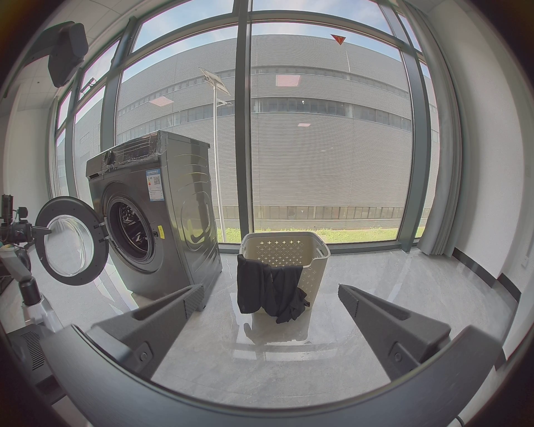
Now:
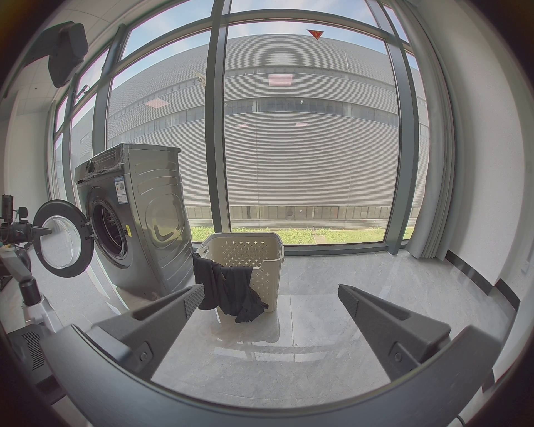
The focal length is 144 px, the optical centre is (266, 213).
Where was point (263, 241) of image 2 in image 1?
[299, 241]
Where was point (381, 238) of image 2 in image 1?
[393, 237]
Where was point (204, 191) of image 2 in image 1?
[228, 190]
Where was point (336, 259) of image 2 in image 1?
[357, 257]
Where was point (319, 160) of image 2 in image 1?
[343, 162]
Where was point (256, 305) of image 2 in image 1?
[301, 303]
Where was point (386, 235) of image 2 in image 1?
[399, 233]
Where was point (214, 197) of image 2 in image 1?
[242, 196]
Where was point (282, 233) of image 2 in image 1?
hidden
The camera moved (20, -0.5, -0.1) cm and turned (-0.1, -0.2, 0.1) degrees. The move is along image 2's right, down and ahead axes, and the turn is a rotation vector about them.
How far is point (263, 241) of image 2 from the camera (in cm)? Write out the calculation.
Match in image 1: (299, 241)
Lens distortion: small
Corrected for the turn = (299, 241) rotated by (0.1, 0.2, -0.1) degrees = (300, 241)
Disparity in x = 300 - 263 = 37 px
Pixels from centre = 300 - 266 = 34 px
Depth = (focal length * move right - pixels from centre * move ahead) / disparity = (144 * 20 - 34 * (-0.1)) / 37 = (2880 - (-3.4)) / 37 = 2883.4 / 37 = 77.9 cm
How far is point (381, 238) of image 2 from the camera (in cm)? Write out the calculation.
Match in image 1: (393, 237)
Lens distortion: too large to triangulate
Estimated depth ≈ 116.7 cm
